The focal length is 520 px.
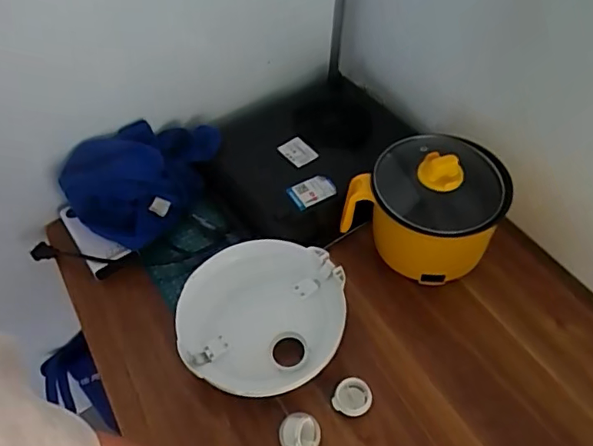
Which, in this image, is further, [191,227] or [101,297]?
[191,227]

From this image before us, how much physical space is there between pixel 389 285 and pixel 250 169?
28.2cm

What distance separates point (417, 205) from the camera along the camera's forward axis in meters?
0.743

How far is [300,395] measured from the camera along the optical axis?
23.85 inches

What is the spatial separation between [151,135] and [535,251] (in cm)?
61.0

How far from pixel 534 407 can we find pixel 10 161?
796 millimetres

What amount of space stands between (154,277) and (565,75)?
94.9cm

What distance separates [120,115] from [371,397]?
650mm

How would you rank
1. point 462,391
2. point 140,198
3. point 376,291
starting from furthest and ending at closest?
point 140,198 > point 376,291 > point 462,391

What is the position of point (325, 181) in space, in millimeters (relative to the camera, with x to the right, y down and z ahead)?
(42, -60, 767)

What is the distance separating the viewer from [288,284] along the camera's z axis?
688 mm

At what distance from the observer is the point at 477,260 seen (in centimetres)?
70.2

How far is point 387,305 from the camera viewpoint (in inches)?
27.43

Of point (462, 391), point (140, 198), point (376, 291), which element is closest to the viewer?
point (462, 391)

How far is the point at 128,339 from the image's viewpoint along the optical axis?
0.673 metres

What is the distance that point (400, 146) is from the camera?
71.8 centimetres

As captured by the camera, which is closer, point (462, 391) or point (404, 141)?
point (462, 391)

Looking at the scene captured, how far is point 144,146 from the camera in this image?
81.3cm

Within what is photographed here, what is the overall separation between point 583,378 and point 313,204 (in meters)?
0.400

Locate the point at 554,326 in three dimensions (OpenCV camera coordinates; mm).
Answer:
(325, 130, 662)

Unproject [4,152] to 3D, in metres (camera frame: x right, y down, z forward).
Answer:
(-0.447, -0.107, 0.802)

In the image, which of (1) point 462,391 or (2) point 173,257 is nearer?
(1) point 462,391

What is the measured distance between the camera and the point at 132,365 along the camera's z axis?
66.6cm
